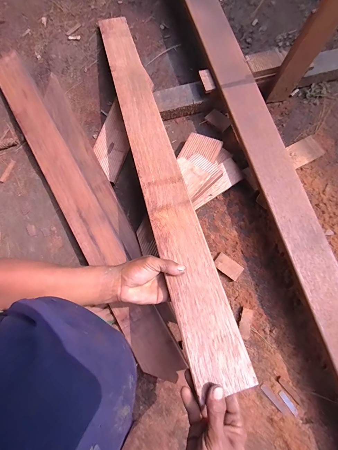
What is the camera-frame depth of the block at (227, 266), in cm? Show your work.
Opposite edges: (216, 257), (240, 275)
Real size parallel to the image plane ≈ 7.0 cm
Size in the image = √((240 - 216)² + (275 - 257)²) = 30 px
Focal length ≈ 240 px
Depth = focal length · real size / size in the image = 240 · 7.0 / 30 = 56.0 cm
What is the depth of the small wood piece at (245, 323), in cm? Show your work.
Opposite edges: (248, 308), (243, 339)
Real size parallel to the image plane ≈ 6.9 cm
Size in the image = √((248 - 243)² + (339 - 308)²) = 31 px
Depth = focal length · real size / size in the image = 240 · 6.9 / 31 = 53.4 cm
